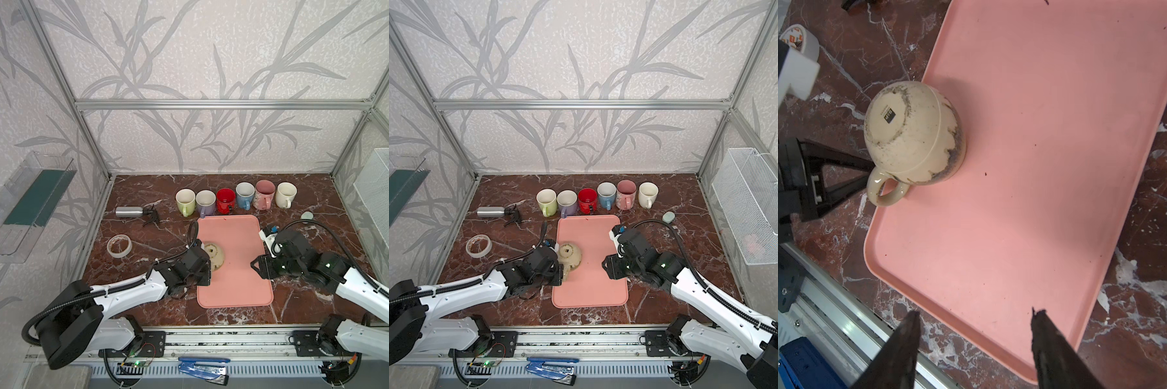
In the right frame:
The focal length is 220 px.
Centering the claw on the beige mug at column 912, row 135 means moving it 0.052 meters left and 0.045 meters up.
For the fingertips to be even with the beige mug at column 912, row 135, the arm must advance 0.137 meters.
